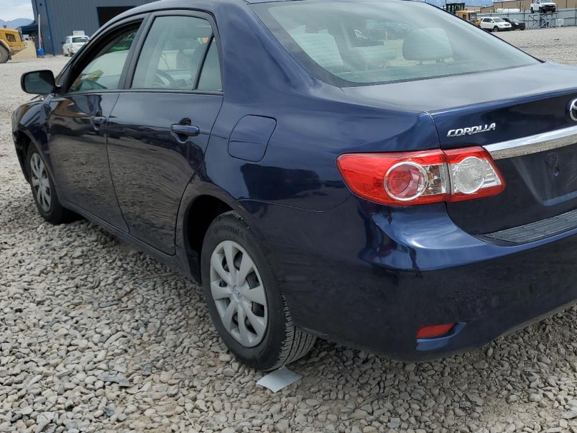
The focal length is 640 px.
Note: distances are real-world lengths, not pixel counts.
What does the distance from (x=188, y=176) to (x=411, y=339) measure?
1.24 metres

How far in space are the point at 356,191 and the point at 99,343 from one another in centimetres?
177

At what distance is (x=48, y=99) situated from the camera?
4.50 metres

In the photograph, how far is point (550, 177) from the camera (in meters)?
2.25

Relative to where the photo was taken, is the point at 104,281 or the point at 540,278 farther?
the point at 104,281

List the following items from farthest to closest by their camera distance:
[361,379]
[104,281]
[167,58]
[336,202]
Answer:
1. [104,281]
2. [167,58]
3. [361,379]
4. [336,202]

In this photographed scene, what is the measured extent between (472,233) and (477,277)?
145 millimetres

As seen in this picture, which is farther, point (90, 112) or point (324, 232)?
point (90, 112)

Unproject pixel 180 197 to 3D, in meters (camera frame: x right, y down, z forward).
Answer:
(-0.49, -0.09, 2.92)

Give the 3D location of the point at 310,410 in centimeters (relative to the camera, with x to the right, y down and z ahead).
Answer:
(9, 77, 256)

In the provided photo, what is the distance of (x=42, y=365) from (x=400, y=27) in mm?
2302

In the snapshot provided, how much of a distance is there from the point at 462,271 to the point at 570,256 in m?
0.51

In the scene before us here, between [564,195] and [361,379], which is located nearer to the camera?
[564,195]

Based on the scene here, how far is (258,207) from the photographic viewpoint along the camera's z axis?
2.41 metres

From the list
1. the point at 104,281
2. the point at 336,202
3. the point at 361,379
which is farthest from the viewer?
the point at 104,281

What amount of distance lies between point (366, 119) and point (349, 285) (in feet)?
1.84

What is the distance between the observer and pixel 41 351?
10.4ft

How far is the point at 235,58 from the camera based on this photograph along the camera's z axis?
2.71m

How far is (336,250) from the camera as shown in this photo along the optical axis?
215 centimetres

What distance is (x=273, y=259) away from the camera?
94.7 inches

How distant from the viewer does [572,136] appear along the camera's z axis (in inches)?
89.1

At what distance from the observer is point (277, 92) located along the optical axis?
2462 millimetres

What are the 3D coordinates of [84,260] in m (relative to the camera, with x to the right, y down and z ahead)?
(-1.32, 0.28, 4.25)
